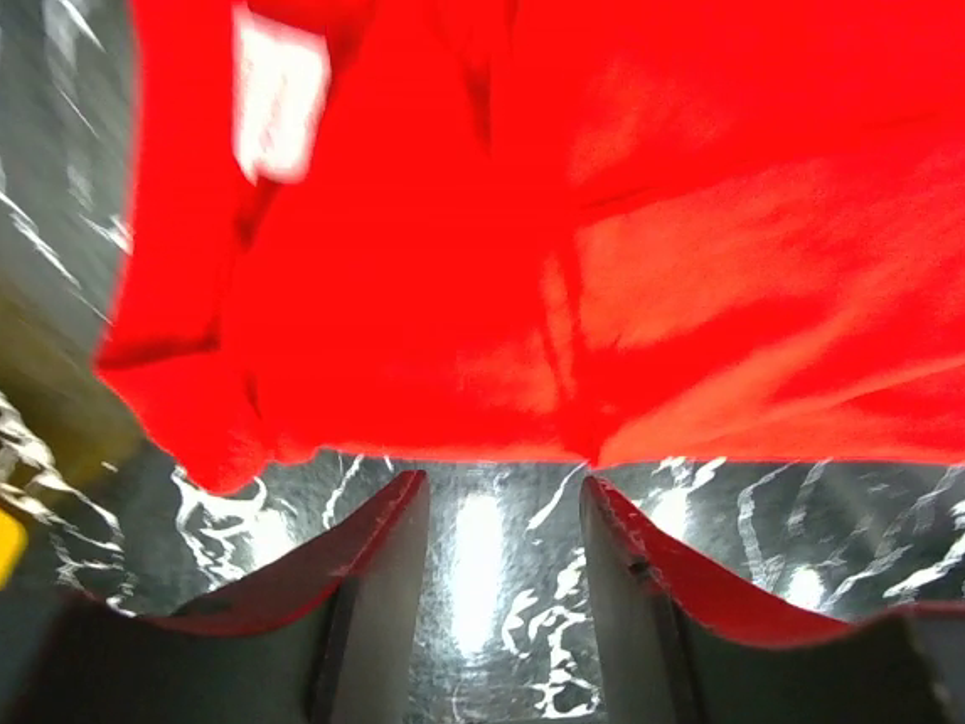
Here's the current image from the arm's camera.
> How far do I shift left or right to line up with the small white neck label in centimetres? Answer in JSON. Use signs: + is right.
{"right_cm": -4.4}
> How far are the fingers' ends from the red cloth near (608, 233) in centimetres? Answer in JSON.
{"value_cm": 7.0}
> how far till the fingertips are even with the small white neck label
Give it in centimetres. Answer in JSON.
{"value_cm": 5.2}
